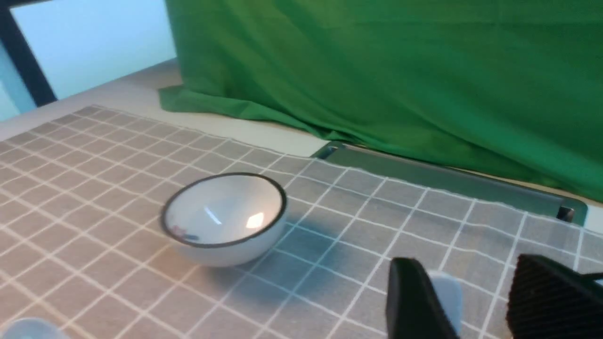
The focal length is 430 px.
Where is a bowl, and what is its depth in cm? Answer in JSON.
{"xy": [224, 213], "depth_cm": 41.4}
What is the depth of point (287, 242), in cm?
41.3
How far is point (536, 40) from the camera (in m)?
0.405
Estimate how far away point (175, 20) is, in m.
0.689
